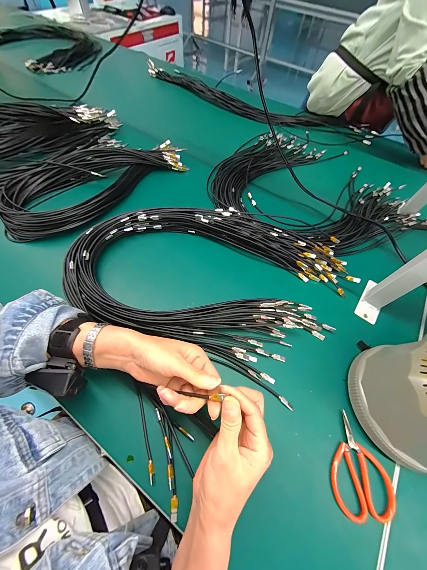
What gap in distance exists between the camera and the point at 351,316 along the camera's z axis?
1.372 ft

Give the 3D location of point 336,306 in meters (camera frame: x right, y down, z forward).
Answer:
(0.243, 0.042, 0.428)

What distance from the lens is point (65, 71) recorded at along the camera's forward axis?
981 millimetres

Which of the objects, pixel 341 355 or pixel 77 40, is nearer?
pixel 341 355

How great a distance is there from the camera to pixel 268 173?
2.126ft

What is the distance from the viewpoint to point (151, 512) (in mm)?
315

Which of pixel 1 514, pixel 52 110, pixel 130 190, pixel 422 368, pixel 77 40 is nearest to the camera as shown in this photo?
pixel 1 514

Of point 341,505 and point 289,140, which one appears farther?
point 289,140

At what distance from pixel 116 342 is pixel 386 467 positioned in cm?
39.8

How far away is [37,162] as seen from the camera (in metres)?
0.565

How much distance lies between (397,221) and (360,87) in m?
0.541

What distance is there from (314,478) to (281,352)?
0.162m

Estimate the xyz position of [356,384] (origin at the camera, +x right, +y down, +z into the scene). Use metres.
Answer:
(0.215, 0.149, 0.327)

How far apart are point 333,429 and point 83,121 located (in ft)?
3.254

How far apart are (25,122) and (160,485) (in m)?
0.930

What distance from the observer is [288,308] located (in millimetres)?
396

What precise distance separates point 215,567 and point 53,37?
209.1 cm

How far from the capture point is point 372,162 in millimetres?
709

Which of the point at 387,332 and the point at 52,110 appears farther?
the point at 52,110

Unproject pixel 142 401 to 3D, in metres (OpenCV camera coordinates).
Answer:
(-0.105, 0.173, 0.323)

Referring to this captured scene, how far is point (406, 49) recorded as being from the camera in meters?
0.579

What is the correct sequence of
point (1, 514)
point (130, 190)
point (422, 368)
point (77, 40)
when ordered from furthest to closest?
1. point (77, 40)
2. point (130, 190)
3. point (422, 368)
4. point (1, 514)

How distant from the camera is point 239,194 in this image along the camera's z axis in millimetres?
562
